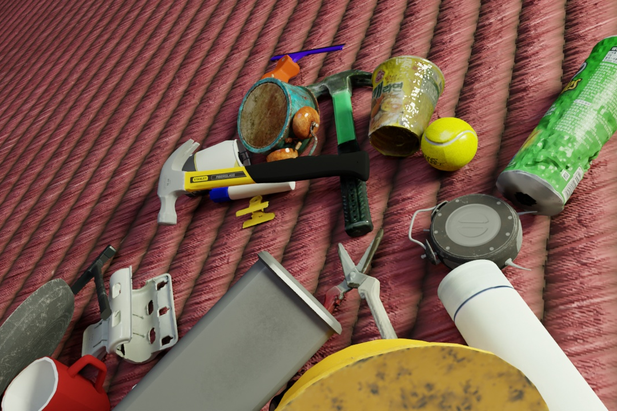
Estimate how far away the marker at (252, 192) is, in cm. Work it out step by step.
Edge pixels: (209, 196), (295, 185)
Actual span parallel to the image plane ≈ 13.0 cm
Apparent span = √((295 − 209)² + (196 − 185)²) = 87 px
Focal length ≈ 520 px
Distance from the camera = focal length × actual span / apparent span = 520 × 13.0 / 87 = 77.7 cm
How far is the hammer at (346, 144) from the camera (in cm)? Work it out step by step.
Edge pixels: (328, 76), (369, 232)
Actual span parallel to the image plane ≈ 23.3 cm
Apparent span = √((369 − 328)² + (232 − 76)²) = 161 px
Distance from the camera = focal length × actual span / apparent span = 520 × 23.3 / 161 = 75.3 cm
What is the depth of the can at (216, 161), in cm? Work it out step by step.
Edge pixels: (186, 195), (249, 154)
Actual span parallel to the image plane ≈ 12.0 cm
Apparent span = √((249 − 186)² + (195 − 154)²) = 75 px
Distance from the camera = focal length × actual span / apparent span = 520 × 12.0 / 75 = 83.2 cm
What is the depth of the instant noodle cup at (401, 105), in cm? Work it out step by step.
Edge pixels: (406, 55), (406, 156)
Actual span parallel to the image plane ≈ 13.7 cm
Apparent span = 156 − 55 = 101 px
Distance from the camera = focal length × actual span / apparent span = 520 × 13.7 / 101 = 70.5 cm
